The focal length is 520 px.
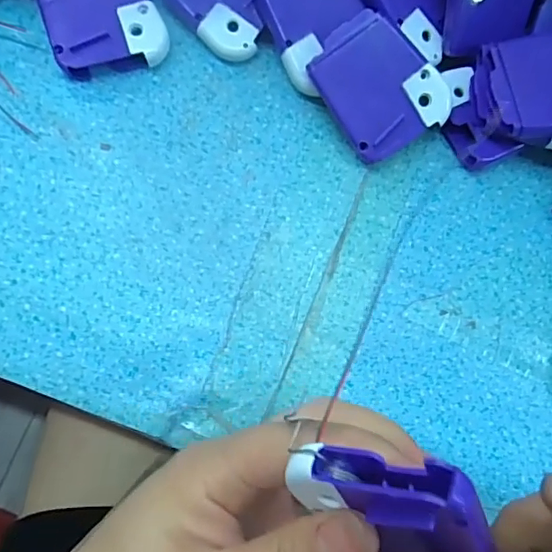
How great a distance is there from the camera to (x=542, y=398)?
0.250 meters

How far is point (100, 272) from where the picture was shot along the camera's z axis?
10.32 inches

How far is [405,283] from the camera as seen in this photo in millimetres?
259

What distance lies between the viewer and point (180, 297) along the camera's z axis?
26.0cm

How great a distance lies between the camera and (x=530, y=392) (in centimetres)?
25.0

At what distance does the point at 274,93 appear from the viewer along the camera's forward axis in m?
0.275

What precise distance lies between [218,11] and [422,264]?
6.23 inches

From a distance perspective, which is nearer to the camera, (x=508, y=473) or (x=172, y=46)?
(x=508, y=473)

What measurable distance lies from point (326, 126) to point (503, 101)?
0.087m

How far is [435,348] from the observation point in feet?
0.834

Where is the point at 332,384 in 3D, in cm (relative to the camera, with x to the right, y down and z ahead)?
(2.8, 5.3, 25.2)

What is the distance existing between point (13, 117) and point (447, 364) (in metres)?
0.241

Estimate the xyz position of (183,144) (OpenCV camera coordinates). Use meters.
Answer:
(-0.044, -0.064, 0.272)

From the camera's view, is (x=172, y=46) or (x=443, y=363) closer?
(x=443, y=363)

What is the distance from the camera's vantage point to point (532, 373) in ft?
0.825

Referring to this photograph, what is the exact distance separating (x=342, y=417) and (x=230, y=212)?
0.123 m

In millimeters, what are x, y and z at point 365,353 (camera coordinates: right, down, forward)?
(44, 39, 254)

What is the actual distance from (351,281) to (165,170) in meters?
0.106

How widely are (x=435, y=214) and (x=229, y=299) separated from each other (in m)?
0.113

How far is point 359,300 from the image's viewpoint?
25.9 cm
